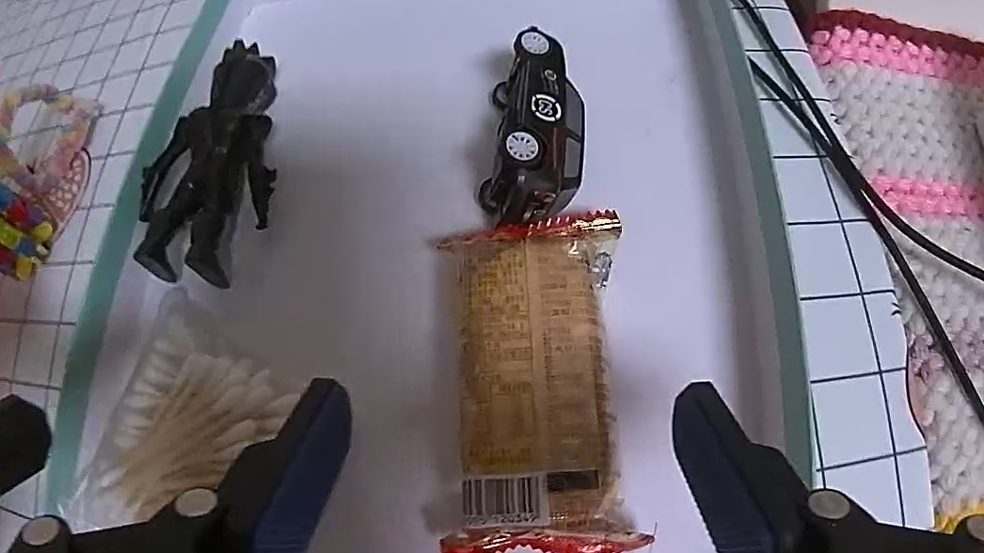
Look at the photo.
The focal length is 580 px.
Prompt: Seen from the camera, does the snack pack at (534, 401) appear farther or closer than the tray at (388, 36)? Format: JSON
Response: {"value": "closer"}

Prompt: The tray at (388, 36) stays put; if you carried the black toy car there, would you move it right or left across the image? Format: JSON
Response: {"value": "left"}

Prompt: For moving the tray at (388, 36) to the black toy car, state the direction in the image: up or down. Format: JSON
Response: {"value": "down"}

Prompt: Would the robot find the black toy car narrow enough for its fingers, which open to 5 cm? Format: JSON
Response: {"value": true}

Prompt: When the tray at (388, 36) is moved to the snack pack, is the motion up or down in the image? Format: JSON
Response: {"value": "down"}

